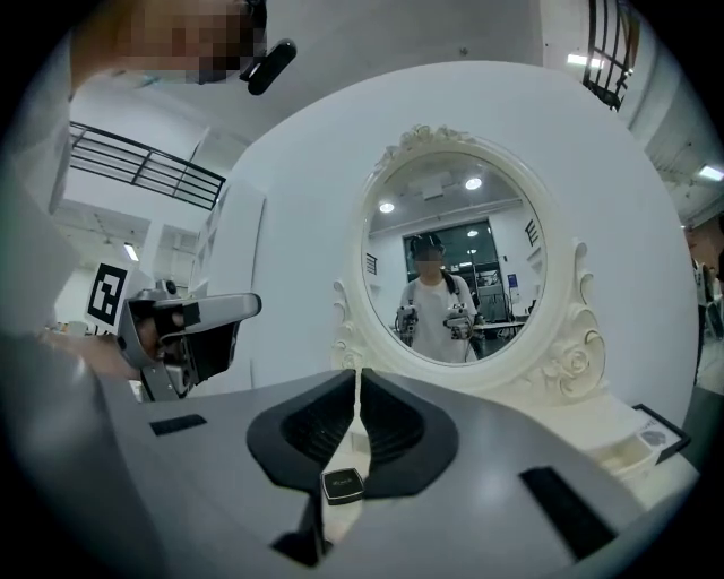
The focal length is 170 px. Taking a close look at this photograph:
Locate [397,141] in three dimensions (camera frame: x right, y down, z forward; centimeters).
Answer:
(11.3, -47.6, 45.8)

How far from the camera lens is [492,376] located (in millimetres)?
258

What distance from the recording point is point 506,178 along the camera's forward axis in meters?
0.302

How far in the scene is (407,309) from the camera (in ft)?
1.369

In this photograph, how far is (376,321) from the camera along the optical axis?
422 millimetres

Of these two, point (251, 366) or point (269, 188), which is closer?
point (251, 366)

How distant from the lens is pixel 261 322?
0.775m

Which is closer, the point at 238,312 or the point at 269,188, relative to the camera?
the point at 238,312

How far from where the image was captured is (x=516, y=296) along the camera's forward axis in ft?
0.945

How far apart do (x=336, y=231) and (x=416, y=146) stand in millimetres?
363

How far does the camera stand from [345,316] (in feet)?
1.517

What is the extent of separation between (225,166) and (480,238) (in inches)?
228.72

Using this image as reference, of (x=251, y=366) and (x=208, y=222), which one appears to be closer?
(x=251, y=366)

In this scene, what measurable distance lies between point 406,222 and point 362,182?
21.0 cm

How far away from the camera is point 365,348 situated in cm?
41.6

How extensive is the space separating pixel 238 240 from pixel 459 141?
1.082 m

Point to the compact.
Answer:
(342, 483)

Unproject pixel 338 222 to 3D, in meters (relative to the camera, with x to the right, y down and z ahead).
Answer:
(-0.083, -0.218, 0.556)
